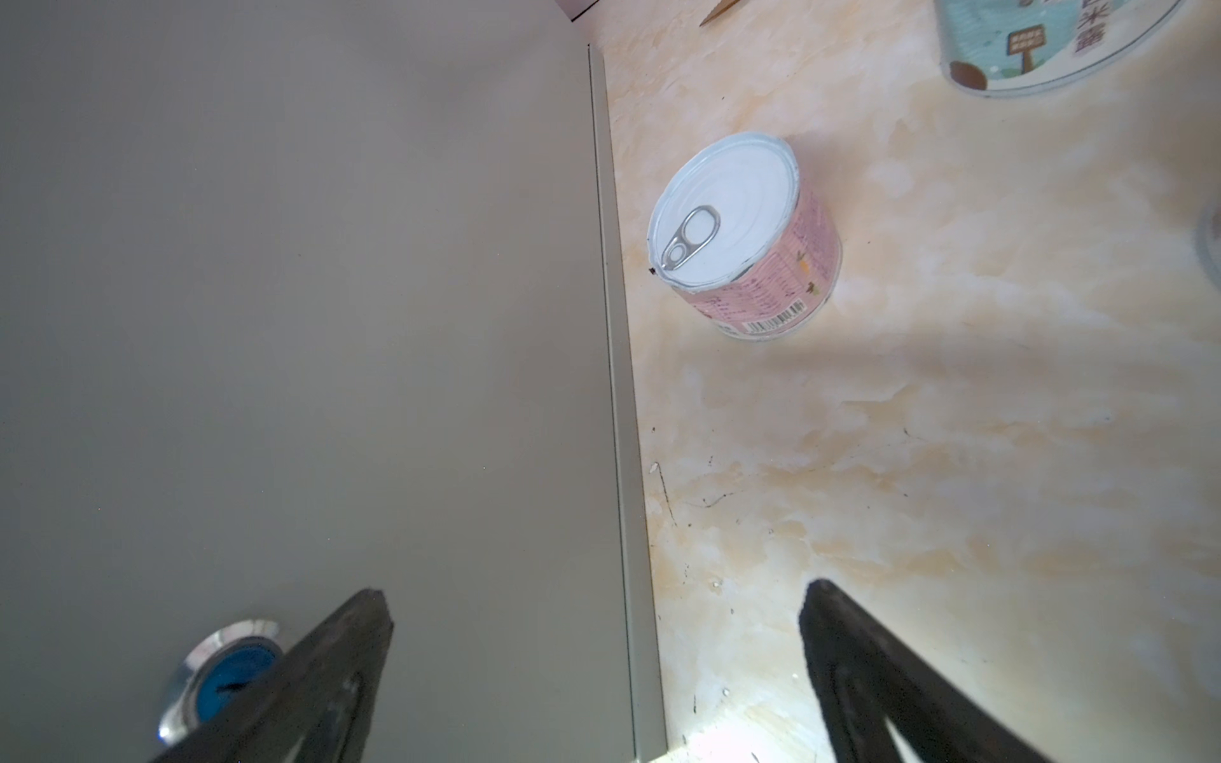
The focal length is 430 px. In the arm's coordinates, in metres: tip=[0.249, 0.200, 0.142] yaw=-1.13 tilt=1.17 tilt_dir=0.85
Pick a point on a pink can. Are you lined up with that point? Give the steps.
Pink can: at (744, 242)
Spot straight below the gripper: (798, 616)
Gap right in the picture ≈ 0.032 m (as if seen from straight overhead; perspective puts the point's pixel left of the landing spot)
Gap up in the picture ≈ 0.130 m
Picture right, in the arm's axes = (cos(yaw), sin(yaw)) = (cos(-1.13), sin(-1.13)) = (0.427, -0.904)
Picture up, in the arm's axes = (-sin(yaw), cos(yaw)) = (0.904, 0.427)
Move = gap right · picture right + gap up · picture up = 0.032 · (0.427, -0.904) + 0.130 · (0.904, 0.427) = (0.131, 0.027) m
Target = tip + move = (0.249, 0.200) + (0.131, 0.027) = (0.380, 0.227) m
Distance to move = √(0.131² + 0.027²) = 0.134 m
Lined up (within 0.02 m)? 0.134 ≥ 0.02, so no
